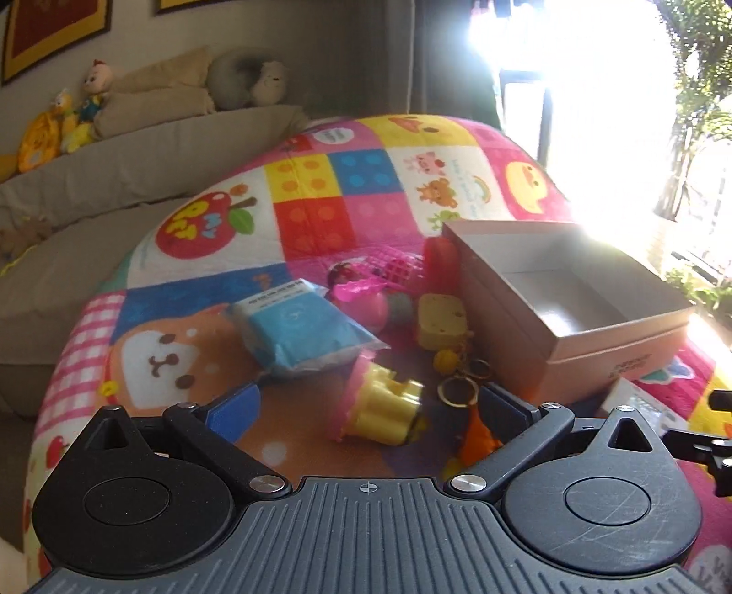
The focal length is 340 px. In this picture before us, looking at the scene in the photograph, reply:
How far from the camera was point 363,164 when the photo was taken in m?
0.50

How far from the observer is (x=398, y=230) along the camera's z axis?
1.546ft

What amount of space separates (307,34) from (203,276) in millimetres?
1214

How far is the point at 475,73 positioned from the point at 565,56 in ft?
4.88

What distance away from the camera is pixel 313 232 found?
42.9 cm

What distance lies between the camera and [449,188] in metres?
0.53

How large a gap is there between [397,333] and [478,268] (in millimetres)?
86

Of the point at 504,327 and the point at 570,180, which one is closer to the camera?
the point at 504,327

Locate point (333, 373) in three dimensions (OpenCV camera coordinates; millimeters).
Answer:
(-25, 53, 246)

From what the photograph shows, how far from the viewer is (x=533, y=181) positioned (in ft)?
1.99

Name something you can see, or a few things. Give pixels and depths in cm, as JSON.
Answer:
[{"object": "yellow cheese-shaped block", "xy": [442, 326], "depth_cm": 25.3}, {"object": "pink ball", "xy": [373, 306], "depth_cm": 27.0}, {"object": "sofa", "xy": [137, 155], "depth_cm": 89.9}]

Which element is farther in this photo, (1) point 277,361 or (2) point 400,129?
(2) point 400,129

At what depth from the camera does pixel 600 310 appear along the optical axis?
31.4 cm

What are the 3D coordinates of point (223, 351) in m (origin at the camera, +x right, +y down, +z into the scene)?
(-0.118, 0.041, 0.262)

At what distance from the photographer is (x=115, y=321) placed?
28.1 cm

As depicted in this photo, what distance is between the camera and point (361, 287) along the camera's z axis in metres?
0.27

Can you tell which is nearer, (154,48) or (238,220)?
(238,220)

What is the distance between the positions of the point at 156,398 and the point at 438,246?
26.7 cm
